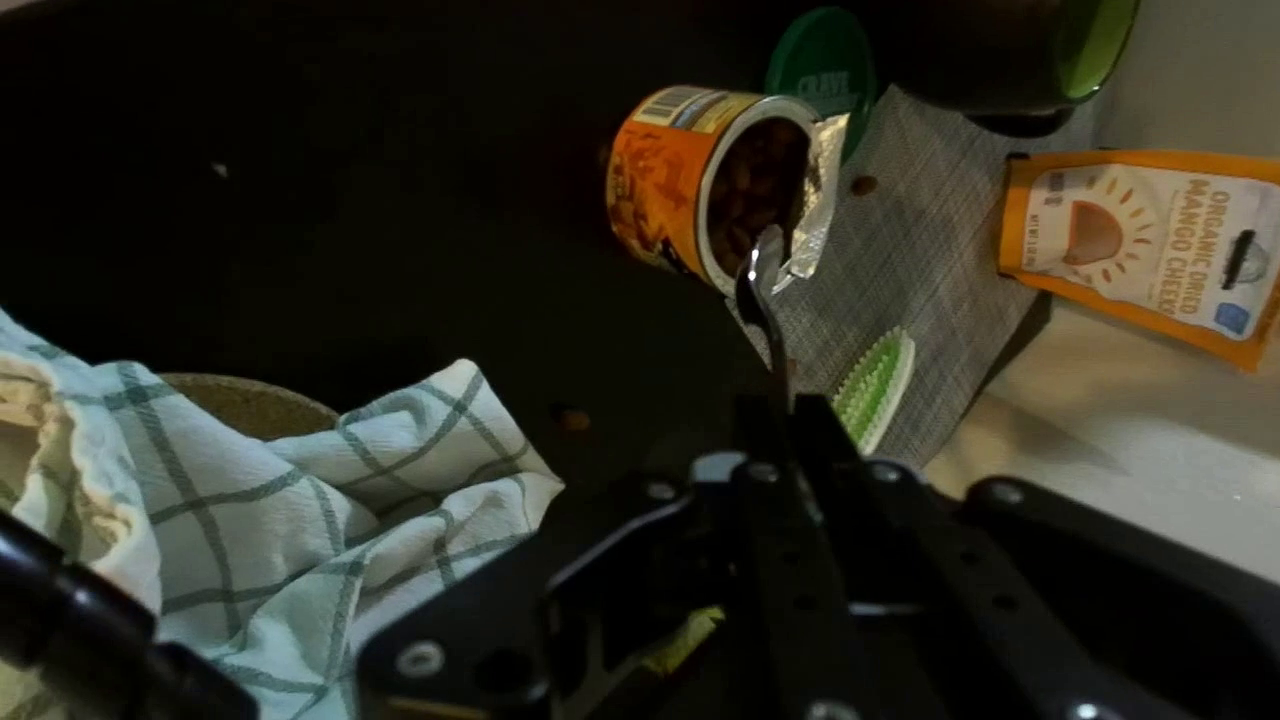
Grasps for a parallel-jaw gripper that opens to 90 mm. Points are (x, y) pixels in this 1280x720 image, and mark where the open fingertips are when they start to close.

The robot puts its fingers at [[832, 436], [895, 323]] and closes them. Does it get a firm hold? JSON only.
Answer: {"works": true}

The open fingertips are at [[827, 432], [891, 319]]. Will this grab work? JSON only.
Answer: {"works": true}

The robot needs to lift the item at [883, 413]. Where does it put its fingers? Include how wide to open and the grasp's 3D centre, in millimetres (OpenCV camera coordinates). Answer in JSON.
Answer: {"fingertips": [[829, 434], [894, 323]], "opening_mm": 90, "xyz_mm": [150, 12, 506]}

